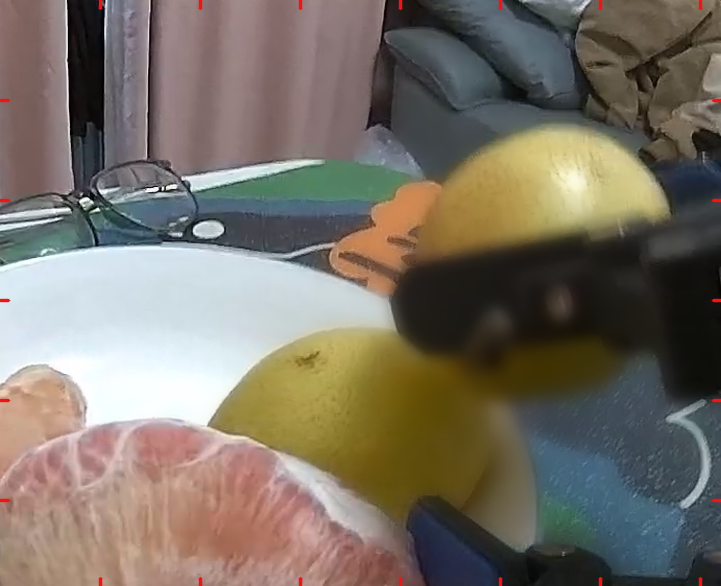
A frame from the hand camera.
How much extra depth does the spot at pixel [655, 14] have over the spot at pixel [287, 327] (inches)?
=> 62.0 inches
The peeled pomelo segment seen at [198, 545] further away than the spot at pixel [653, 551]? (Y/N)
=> N
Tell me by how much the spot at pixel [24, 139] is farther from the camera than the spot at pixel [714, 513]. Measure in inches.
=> 45.6 inches
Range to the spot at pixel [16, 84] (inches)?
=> 53.5 inches
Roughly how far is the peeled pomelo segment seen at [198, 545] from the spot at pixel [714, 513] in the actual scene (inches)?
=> 8.4 inches
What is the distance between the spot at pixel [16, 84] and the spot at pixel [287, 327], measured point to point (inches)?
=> 52.2 inches
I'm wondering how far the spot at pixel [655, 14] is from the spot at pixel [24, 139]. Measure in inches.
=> 61.9 inches
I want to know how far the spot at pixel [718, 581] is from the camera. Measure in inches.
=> 3.4 inches
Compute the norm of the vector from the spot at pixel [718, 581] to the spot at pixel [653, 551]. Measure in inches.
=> 6.7 inches
